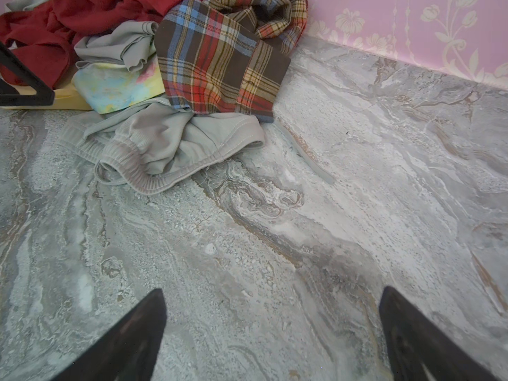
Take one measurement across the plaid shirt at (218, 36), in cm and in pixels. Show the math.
True size ≈ 19.9 cm
Opposite edges: (157, 29), (295, 45)
Apparent size = sqrt((295 - 157)^2 + (45 - 29)^2) = 139 px
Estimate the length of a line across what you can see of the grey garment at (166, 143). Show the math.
True size ≈ 21.2 cm
Opposite edges: (88, 160), (259, 123)
Apparent size = sqrt((259 - 88)^2 + (160 - 123)^2) = 175 px
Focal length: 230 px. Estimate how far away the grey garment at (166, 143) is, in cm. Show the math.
Depth = focal length * true size / apparent size = 230 * 21.2 / 175 = 27.9 cm
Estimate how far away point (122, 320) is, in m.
0.075
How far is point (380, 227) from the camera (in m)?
0.244
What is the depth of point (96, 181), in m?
0.275
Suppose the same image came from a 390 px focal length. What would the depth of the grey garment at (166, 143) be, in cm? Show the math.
Depth = focal length * true size / apparent size = 390 * 21.2 / 175 = 47.2 cm
